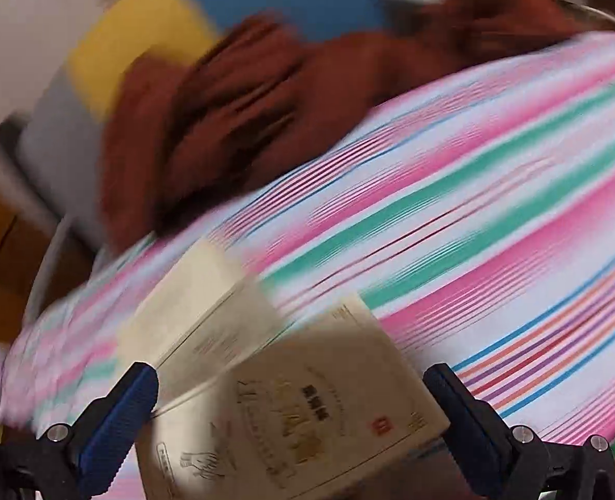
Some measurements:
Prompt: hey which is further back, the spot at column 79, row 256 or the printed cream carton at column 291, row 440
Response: the spot at column 79, row 256

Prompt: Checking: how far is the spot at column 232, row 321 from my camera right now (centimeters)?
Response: 14.4 centimeters

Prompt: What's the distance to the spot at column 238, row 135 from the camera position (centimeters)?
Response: 20.8 centimeters

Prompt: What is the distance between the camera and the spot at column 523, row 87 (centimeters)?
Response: 18.4 centimeters

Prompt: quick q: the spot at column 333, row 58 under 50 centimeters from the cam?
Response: yes

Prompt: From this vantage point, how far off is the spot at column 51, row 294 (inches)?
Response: 28.3 inches

